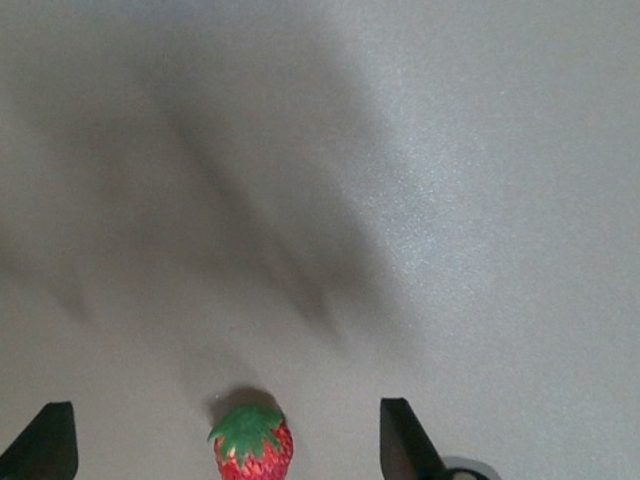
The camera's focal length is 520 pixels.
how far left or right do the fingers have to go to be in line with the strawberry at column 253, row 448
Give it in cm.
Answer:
Approximately 0.7 cm right.
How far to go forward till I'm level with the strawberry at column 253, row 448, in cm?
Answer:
That'd be 1.9 cm.
